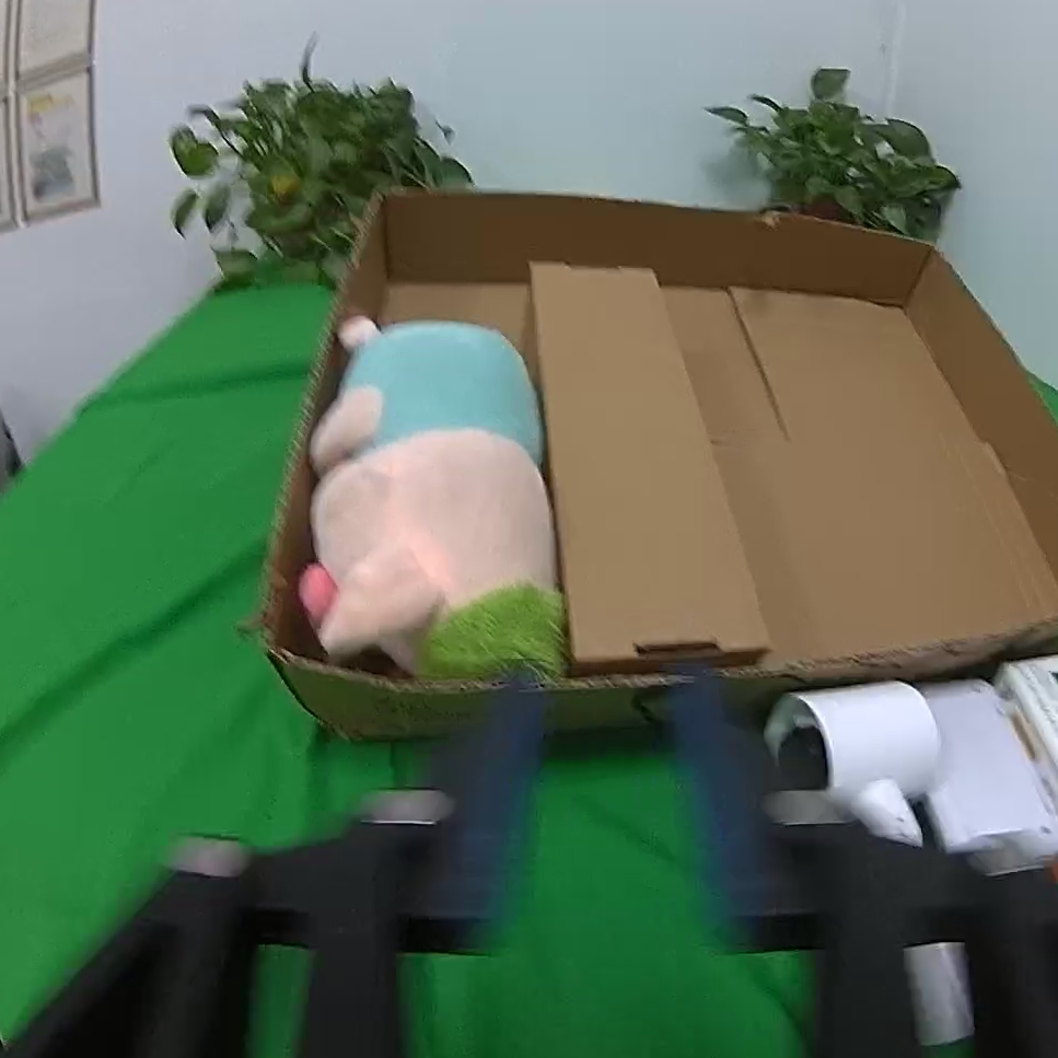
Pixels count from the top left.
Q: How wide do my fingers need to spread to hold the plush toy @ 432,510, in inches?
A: 4.1in
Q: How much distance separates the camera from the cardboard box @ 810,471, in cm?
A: 42.6cm
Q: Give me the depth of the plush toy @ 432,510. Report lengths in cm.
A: 26.3cm
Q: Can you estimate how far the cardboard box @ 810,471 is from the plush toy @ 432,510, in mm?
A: 261mm
